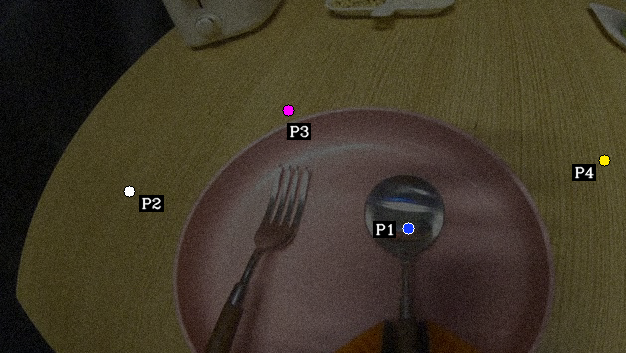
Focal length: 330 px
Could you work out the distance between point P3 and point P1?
6 inches
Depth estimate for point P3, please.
11 inches
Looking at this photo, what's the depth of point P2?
11 inches
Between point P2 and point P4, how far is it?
16 inches
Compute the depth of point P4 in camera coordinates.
6 inches
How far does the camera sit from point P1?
7 inches
